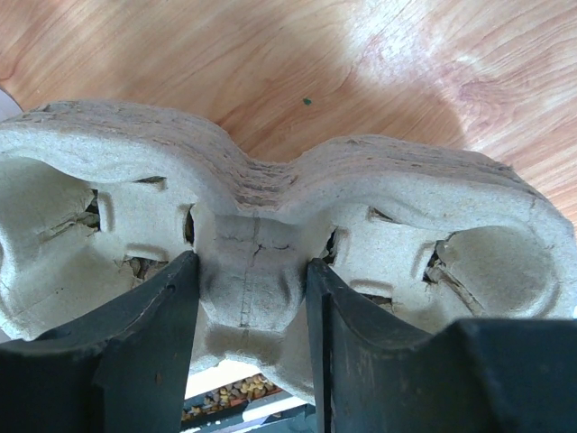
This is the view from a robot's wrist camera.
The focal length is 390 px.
the point at (269,321) camera range - 0.139 m
the point at (489,261) camera range - 0.148 m
the point at (177,30) camera range - 0.180 m
the point at (126,338) camera range - 0.073 m
the point at (463,121) camera range - 0.190 m
the point at (217,265) camera range - 0.133 m
estimated depth of the point at (222,79) - 0.189 m
estimated 3D distance, the point at (177,30) to the point at (126,338) - 0.156 m
